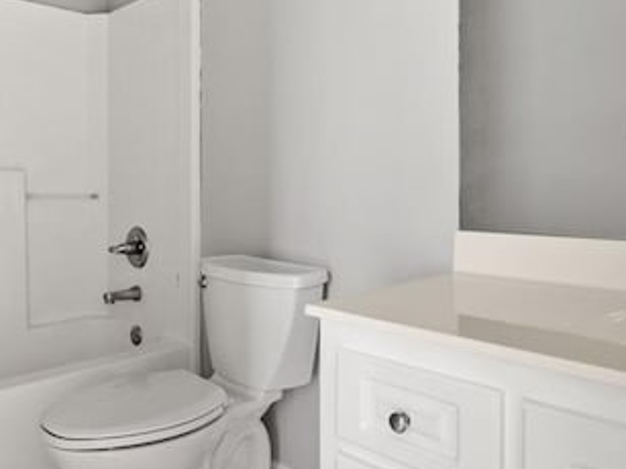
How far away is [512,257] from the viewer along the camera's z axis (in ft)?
4.12

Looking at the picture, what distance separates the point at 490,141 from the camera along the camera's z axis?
1.32 meters

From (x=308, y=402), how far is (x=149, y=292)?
741 mm

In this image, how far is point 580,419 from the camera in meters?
0.71

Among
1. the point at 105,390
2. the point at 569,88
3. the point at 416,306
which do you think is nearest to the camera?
the point at 416,306

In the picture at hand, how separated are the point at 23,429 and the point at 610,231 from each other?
1502mm

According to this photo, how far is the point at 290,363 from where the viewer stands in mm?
1559

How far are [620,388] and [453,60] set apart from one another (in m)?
0.88

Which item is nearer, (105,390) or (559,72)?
(559,72)

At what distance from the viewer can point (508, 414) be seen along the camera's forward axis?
75cm

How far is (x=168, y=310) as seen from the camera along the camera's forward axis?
6.52ft

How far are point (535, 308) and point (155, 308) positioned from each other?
1.42m

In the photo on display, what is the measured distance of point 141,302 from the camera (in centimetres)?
212

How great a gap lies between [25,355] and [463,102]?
1837 millimetres

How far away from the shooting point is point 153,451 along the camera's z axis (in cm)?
126

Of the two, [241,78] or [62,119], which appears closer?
[241,78]

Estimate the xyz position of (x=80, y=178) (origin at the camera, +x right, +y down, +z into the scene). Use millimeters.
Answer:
(-987, -237, 2346)

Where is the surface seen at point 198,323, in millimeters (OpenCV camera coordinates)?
(-382, 288, 1897)

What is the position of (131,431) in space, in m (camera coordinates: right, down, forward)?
(-0.39, 0.42, 1.22)

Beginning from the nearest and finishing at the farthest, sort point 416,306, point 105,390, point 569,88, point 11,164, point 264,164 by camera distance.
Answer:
point 416,306 < point 569,88 < point 105,390 < point 264,164 < point 11,164

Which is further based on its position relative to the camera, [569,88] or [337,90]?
[337,90]

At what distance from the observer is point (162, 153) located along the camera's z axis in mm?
2056

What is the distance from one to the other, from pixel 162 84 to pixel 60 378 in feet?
3.47
